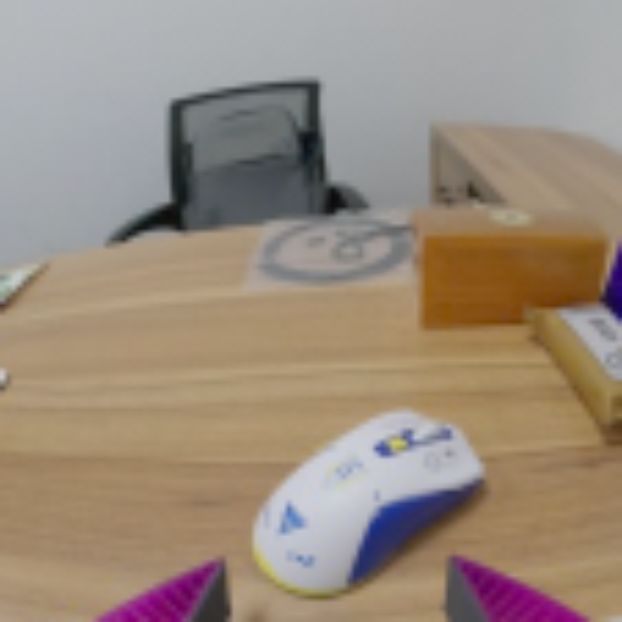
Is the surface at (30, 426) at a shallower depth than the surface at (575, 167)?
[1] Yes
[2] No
1
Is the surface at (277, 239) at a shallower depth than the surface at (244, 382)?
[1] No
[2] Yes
1
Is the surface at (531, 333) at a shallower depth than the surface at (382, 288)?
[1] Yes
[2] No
1
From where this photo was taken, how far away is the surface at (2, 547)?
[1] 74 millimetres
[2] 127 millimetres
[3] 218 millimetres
3
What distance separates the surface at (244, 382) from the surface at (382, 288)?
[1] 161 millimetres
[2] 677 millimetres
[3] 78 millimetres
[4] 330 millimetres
1
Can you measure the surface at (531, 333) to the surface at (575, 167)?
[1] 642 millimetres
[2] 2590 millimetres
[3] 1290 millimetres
1
